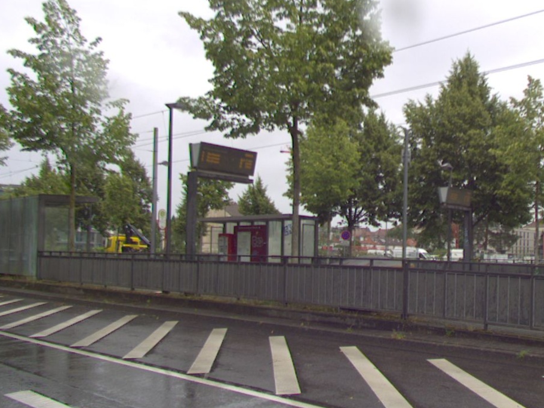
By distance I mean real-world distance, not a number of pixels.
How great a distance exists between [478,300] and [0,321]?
976 cm

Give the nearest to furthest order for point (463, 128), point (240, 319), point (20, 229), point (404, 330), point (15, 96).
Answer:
point (404, 330) < point (240, 319) < point (15, 96) < point (20, 229) < point (463, 128)

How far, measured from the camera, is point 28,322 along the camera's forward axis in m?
13.0

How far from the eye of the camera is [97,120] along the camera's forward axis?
62.1ft

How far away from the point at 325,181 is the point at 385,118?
17.6m

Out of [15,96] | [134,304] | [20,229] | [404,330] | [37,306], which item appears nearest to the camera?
[404,330]

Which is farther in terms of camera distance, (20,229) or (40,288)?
(20,229)

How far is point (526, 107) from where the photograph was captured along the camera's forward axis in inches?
766

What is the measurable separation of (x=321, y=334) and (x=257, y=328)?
1.58 meters

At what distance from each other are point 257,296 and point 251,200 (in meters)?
37.5

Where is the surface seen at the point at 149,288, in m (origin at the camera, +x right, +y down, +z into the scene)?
(-2.87, 2.00, 14.88)

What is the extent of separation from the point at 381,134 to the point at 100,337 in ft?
106

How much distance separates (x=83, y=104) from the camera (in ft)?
61.9

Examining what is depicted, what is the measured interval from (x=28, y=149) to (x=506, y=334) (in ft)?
50.1

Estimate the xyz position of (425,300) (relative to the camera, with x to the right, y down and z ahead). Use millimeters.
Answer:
(2345, 1429, 8813)

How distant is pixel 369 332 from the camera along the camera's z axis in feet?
29.9

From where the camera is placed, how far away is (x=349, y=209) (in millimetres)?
41823

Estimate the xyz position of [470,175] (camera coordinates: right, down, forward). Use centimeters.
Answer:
(1089, -156, 3151)

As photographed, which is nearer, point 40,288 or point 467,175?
point 40,288

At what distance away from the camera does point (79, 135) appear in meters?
18.8

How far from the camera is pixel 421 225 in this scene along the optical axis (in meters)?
36.9

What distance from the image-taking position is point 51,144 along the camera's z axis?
18.5 m

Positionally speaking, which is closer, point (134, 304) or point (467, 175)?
point (134, 304)
